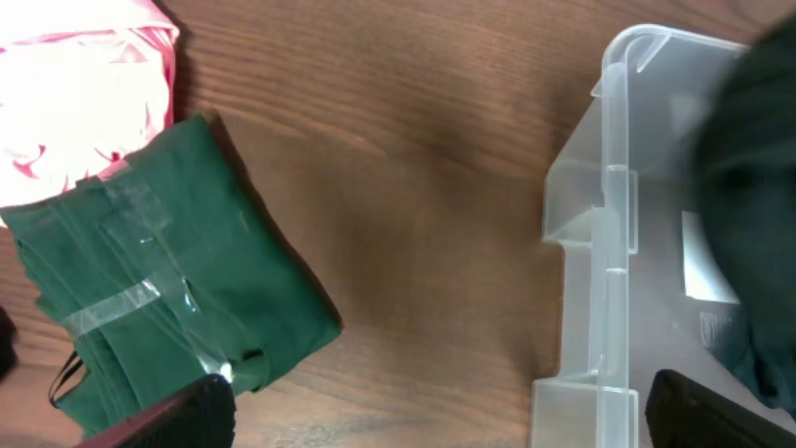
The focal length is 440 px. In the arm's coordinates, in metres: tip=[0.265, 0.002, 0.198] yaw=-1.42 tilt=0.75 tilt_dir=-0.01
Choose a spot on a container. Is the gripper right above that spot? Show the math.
Container: pixel (640, 329)
Going straight down, the gripper lands at: (383, 375)
Error right in the image ≈ 0.189 m
Error up in the image ≈ 0.034 m
Image right, in the arm's axes = (cos(yaw), sin(yaw)) = (cos(-1.42), sin(-1.42)) = (0.150, -0.989)
Image up, in the arm's axes = (-sin(yaw), cos(yaw)) = (0.989, 0.150)
Move = error right × image right + error up × image up = 0.189 × (0.150, -0.989) + 0.034 × (0.989, 0.150) = (0.062, -0.182) m
Target = tip + move = (0.265, 0.002) + (0.062, -0.182) = (0.327, -0.180) m
Distance to move = √(0.062² + (-0.182)²) = 0.192 m
Lined up (within 0.02 m)? 0.192 ≥ 0.02, so no
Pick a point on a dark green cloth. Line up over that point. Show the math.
Dark green cloth: pixel (747, 158)
Going straight down, the gripper lands at: (383, 375)
Error right in the image ≈ 0.168 m
Error up in the image ≈ 0.105 m
Image right, in the arm's axes = (cos(yaw), sin(yaw)) = (cos(-1.42), sin(-1.42)) = (0.150, -0.989)
Image up, in the arm's axes = (-sin(yaw), cos(yaw)) = (0.989, 0.150)
Move = error right × image right + error up × image up = 0.168 × (0.150, -0.989) + 0.105 × (0.989, 0.150) = (0.129, -0.150) m
Target = tip + move = (0.265, 0.002) + (0.129, -0.150) = (0.394, -0.148) m
Distance to move = √(0.129² + (-0.150)²) = 0.198 m
Already lined up (within 0.02 m)? 0.198 ≥ 0.02, so no
